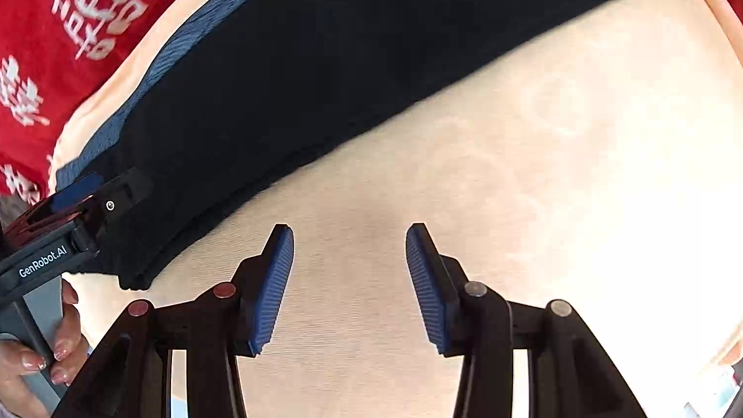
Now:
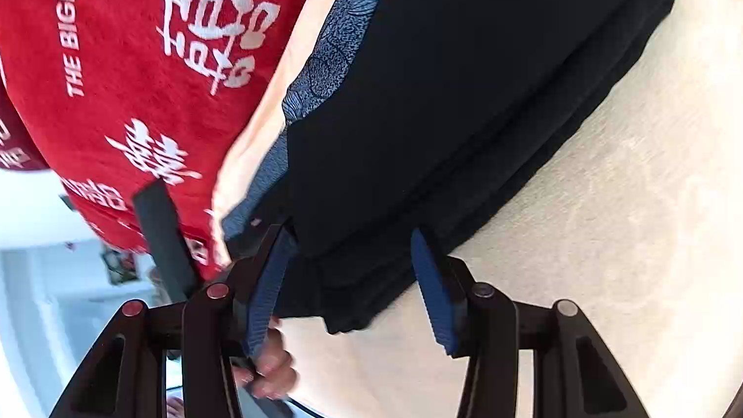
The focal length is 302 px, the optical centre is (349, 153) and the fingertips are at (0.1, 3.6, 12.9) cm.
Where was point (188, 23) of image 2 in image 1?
out of view
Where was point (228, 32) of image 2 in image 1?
[101, 16]
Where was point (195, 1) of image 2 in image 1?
out of view
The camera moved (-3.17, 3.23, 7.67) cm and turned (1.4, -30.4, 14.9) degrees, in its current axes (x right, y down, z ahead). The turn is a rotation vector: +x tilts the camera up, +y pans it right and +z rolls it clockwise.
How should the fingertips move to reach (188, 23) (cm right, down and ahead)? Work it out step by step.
Same point in image 1: out of view, so can't triangulate
Depth by eye ≈ 25.7 cm
Right of the camera ≈ -16.5 cm
Down from the camera ≈ -13.3 cm
From the fingertips = (right, down, depth) - fingertips = (-16.5, -13.3, 25.7) - (0.1, 3.6, 12.9) = (-16.6, -16.9, 12.8) cm
If I closed now, would that point be between the fingertips? no
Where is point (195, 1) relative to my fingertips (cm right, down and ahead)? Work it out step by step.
Same point in image 1: out of view, so can't triangulate
Depth by eye ≈ 23.4 cm
Right of the camera ≈ -14.6 cm
Down from the camera ≈ -14.5 cm
From the fingertips = (right, down, depth) - fingertips = (-14.6, -14.5, 23.4) - (0.1, 3.6, 12.9) = (-14.7, -18.1, 10.5) cm
If I closed now, would that point be between the fingertips? no
